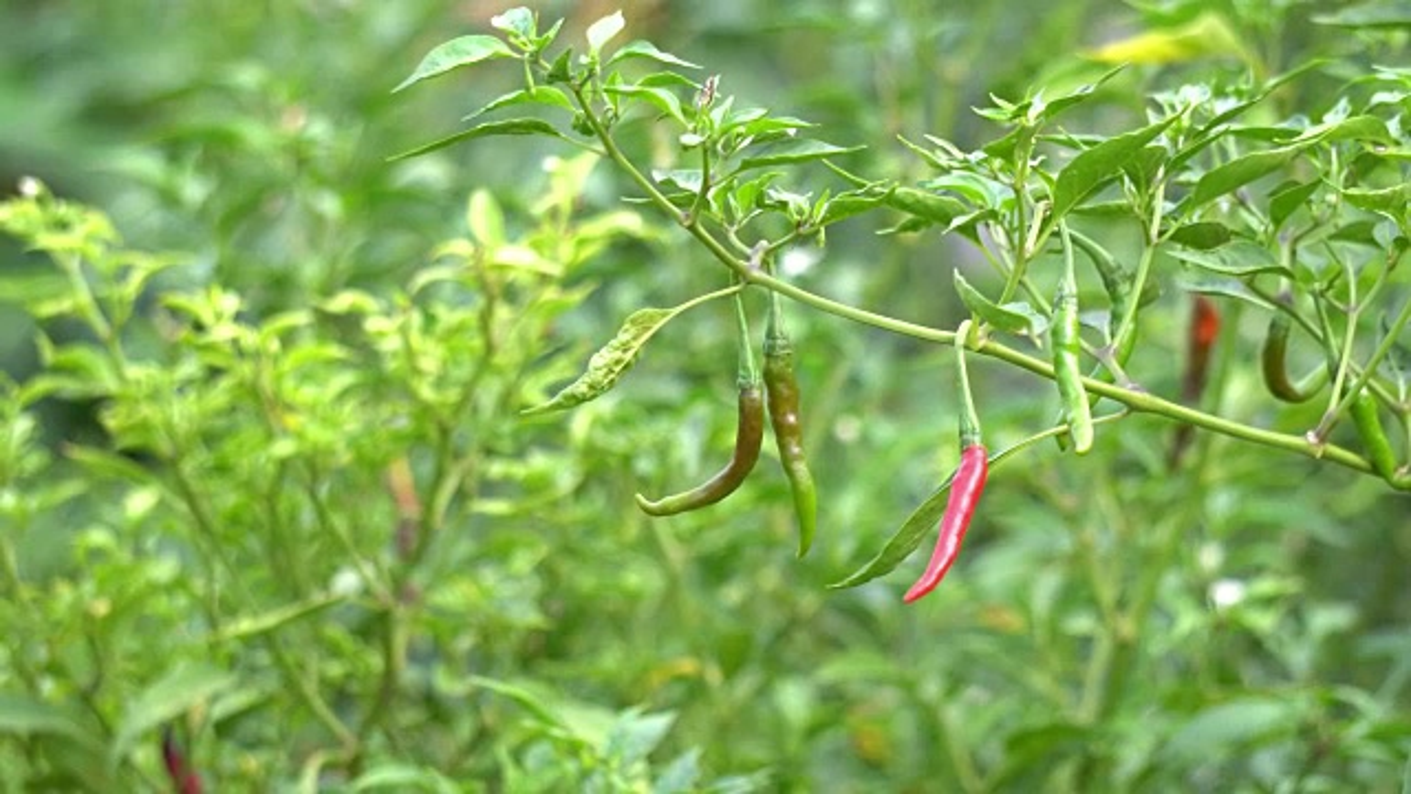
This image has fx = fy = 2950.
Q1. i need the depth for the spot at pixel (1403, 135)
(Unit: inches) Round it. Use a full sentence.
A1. The spot at pixel (1403, 135) lies at roughly 35 inches from the camera.

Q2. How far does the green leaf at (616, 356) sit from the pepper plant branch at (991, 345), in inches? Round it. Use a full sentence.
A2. The distance of the pepper plant branch at (991, 345) from the green leaf at (616, 356) is about 4 inches.

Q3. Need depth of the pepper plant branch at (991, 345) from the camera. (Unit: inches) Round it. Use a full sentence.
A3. The picture puts the pepper plant branch at (991, 345) at a depth of 34 inches.

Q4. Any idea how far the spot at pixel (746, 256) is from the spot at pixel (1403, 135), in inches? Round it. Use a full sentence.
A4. The real-world distance between the spot at pixel (746, 256) and the spot at pixel (1403, 135) is approximately 8 inches.

